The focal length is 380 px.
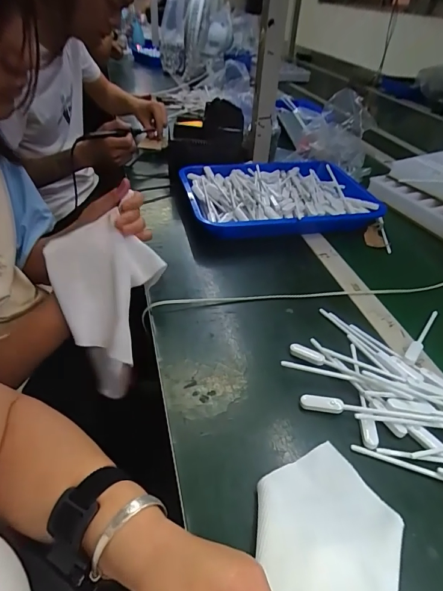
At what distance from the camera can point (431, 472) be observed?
363 mm

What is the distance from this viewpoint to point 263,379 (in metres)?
0.442

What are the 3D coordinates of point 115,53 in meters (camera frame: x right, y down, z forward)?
(-0.654, -1.492, 2.336)

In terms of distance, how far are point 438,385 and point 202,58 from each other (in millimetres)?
1773

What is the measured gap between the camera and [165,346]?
1.534ft

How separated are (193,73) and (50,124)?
3.866ft

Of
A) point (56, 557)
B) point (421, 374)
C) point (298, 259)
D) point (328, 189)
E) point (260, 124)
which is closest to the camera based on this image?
point (56, 557)

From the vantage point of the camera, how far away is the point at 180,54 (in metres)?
2.241

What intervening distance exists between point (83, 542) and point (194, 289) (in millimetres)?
350

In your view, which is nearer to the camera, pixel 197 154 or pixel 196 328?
pixel 196 328

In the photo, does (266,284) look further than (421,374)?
Yes

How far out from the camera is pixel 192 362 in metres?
0.452

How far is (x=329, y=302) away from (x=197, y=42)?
1.450m

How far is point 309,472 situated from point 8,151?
63.2cm

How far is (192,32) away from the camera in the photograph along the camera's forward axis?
4.878 feet

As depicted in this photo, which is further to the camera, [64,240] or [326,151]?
[326,151]

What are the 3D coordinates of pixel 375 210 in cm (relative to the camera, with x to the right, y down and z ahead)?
(28.6, -15.6, 70.1)

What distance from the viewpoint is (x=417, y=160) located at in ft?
2.795

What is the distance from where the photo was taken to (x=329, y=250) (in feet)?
2.227

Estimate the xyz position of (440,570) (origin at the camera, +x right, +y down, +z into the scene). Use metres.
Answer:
(0.176, 0.221, 0.304)

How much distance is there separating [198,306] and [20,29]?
352mm

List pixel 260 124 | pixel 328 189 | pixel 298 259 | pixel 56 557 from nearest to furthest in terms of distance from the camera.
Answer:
pixel 56 557
pixel 298 259
pixel 328 189
pixel 260 124

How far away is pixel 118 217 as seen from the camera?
0.482 meters
